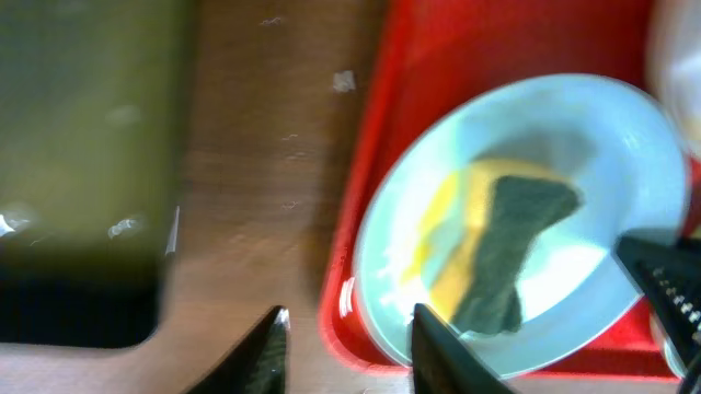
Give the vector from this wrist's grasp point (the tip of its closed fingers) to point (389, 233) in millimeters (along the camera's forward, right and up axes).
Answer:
(93, 21, 15)

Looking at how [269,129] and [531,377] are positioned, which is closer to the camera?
[269,129]

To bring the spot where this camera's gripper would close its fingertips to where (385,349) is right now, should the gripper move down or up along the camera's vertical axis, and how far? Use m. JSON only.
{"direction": "down", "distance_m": 0.054}

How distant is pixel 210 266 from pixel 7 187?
9.3 cm

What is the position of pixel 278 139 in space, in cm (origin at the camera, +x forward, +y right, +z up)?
(16.7, -3.4, 2.7)

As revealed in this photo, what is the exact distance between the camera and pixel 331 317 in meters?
0.20

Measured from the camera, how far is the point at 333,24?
15.2 cm

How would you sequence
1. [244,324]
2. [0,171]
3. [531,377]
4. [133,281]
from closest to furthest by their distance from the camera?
[0,171], [133,281], [244,324], [531,377]

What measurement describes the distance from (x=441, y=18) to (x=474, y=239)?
11.6 cm

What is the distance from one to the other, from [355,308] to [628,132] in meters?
0.18

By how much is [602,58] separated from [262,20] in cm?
16.5

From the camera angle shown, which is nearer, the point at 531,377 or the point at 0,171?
the point at 0,171

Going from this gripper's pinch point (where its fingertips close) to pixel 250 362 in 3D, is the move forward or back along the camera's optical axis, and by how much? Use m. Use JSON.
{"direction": "back", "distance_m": 0.031}

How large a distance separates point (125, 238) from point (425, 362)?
15.8 centimetres

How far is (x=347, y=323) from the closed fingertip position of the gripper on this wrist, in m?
0.12

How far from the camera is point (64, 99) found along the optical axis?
0.14 m

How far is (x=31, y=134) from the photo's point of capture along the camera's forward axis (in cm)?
14.7

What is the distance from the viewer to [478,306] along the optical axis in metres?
0.22

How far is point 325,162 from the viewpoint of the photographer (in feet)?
0.58

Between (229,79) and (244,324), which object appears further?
(244,324)

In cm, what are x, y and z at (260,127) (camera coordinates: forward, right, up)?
(16.4, -4.2, 3.3)

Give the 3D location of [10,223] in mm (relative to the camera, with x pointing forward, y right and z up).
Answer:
(160, -155, -12)

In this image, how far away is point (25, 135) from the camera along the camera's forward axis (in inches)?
5.79

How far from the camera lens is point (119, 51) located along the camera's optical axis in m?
0.14

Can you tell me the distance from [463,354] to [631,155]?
194 millimetres

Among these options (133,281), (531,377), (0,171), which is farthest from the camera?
(531,377)

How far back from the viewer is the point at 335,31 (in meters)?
0.15
